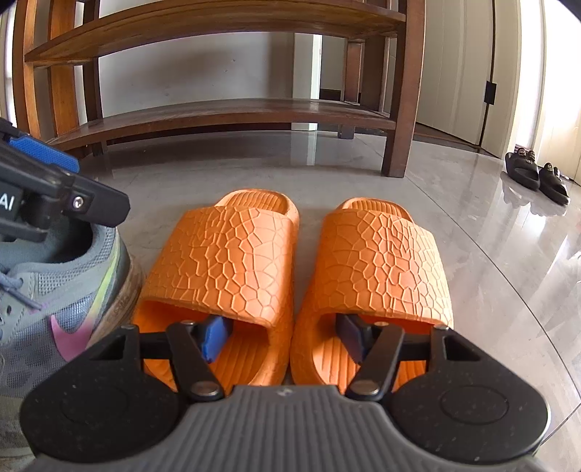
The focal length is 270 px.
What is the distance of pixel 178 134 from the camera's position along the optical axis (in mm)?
648

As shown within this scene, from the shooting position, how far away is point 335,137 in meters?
0.65

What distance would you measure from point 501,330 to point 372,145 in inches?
21.79

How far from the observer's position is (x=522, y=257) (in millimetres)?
271

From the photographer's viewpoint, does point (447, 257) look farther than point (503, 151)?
No

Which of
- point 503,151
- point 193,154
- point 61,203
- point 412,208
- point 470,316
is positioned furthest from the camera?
point 503,151

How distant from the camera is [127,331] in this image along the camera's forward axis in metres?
0.08

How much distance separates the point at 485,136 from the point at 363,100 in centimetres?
71.4

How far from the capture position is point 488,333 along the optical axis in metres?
0.18

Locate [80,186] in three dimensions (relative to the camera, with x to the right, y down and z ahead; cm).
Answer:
(-10.7, -3.2, 10.5)

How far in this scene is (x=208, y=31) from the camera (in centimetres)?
44.0

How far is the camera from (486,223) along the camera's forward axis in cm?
34.1

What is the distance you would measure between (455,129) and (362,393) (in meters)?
1.29

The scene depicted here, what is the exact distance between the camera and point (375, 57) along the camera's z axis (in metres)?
0.46

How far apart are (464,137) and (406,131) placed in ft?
2.66

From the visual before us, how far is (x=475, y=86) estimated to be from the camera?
778 mm

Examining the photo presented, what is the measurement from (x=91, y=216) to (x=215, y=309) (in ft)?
0.30

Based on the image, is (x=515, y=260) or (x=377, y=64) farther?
(x=377, y=64)

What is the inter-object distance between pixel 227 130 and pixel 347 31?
40.2 cm

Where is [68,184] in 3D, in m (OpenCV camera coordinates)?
(-0.108, -0.031, 0.097)

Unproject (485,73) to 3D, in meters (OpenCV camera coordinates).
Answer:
(0.796, -0.712, 0.706)

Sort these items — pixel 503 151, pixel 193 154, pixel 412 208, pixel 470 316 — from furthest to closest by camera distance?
pixel 503 151
pixel 193 154
pixel 412 208
pixel 470 316
